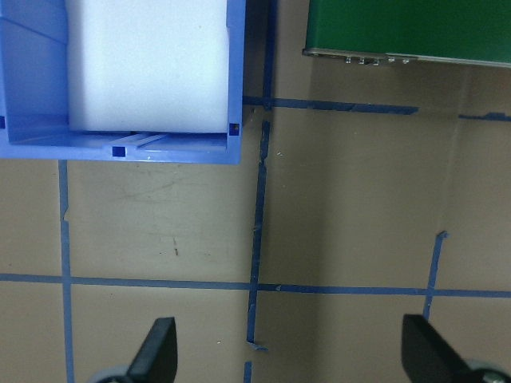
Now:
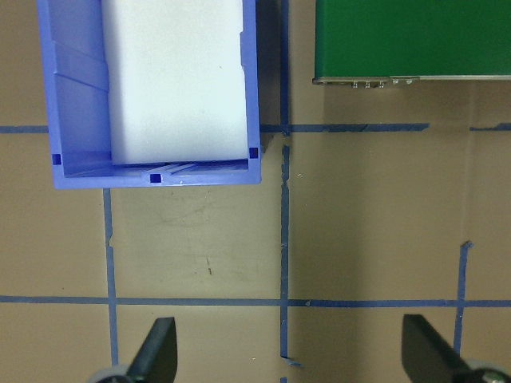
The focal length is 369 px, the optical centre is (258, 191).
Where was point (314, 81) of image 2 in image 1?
[304, 52]
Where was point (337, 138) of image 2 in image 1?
[322, 117]
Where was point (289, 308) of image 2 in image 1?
[258, 292]
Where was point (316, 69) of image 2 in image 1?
[308, 38]
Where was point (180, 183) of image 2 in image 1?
[148, 158]
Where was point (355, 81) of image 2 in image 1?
[349, 56]
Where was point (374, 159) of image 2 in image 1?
[359, 142]
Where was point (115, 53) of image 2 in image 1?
out of view
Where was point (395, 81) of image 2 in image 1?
[391, 59]
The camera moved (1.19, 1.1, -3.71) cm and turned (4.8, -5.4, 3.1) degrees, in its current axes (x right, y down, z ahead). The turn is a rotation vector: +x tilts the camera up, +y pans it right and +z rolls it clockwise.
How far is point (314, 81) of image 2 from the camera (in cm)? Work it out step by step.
In image 1: (304, 52)
Lens distortion: small
With the camera's turn undone = (304, 52) rotated by (-4.8, 5.4, -3.1) degrees = (331, 81)
Shift in x = 331 − 314 = 17 px
Pixels from centre = 331 − 258 = 73 px
Depth = (focal length × move right − pixels from centre × move ahead) / shift = (369 × 1.19 − 73 × (-3.71)) / 17 = (439.11 − (-270.83)) / 17 = 709.94 / 17 = 41.8 cm
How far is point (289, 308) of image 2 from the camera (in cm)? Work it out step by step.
In image 1: (258, 292)
Lens distortion: small
With the camera's turn undone = (258, 292) rotated by (-4.8, 5.4, -3.1) degrees = (300, 326)
Shift in y = 326 − 308 = 18 px
Pixels from centre = 326 − 191 = 135 px
Depth = (focal length × move down − pixels from centre × move ahead) / shift = (369 × 1.1 − 135 × (-3.71)) / 18 = (405.9 − (-500.85)) / 18 = 906.75 / 18 = 50.4 cm
